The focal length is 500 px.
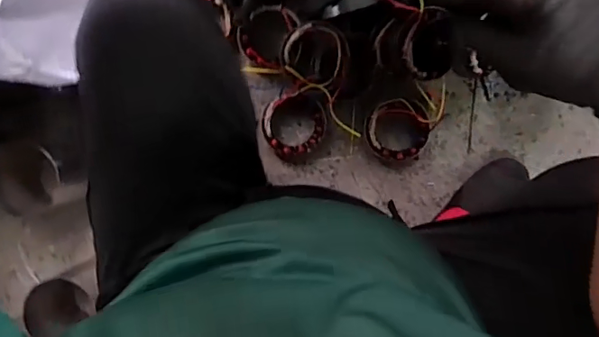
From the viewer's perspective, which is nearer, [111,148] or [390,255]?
[390,255]

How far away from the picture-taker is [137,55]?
478 mm

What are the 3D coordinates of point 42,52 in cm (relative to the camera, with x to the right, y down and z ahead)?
(-36.1, -16.3, 70.8)

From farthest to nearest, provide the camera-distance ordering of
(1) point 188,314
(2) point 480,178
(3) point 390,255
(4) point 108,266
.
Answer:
(2) point 480,178 > (4) point 108,266 > (3) point 390,255 > (1) point 188,314

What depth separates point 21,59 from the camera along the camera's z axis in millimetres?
691

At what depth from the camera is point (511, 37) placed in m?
0.359

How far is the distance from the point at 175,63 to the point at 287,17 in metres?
0.432

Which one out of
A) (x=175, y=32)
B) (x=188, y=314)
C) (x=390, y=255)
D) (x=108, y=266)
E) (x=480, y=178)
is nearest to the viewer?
(x=188, y=314)

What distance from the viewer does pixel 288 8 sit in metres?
0.892

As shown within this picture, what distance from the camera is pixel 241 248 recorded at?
15.28 inches

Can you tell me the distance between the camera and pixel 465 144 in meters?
0.935

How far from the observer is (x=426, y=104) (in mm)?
887

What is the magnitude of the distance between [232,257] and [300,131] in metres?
0.587

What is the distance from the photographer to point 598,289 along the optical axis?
1.375 feet

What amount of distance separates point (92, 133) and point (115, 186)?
0.058 meters

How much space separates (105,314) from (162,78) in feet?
0.832

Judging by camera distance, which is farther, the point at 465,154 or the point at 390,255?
the point at 465,154

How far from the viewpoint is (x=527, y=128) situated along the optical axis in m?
0.926

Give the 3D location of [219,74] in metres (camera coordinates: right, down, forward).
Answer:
(-0.079, -0.093, 0.495)

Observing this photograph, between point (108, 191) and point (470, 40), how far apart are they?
0.373m

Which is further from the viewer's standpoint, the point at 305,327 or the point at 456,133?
the point at 456,133

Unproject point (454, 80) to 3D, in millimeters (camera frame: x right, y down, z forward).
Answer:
(284, -161, 921)

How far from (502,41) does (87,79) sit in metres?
0.377
